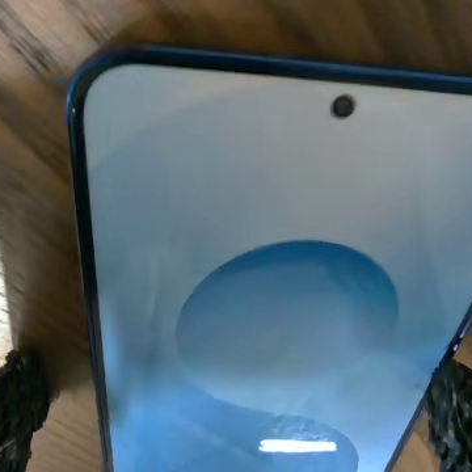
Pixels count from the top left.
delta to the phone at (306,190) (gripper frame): right 13 millimeters, then up 47 millimeters, then back 0 millimeters
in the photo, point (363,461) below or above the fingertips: below
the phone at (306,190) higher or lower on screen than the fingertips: higher
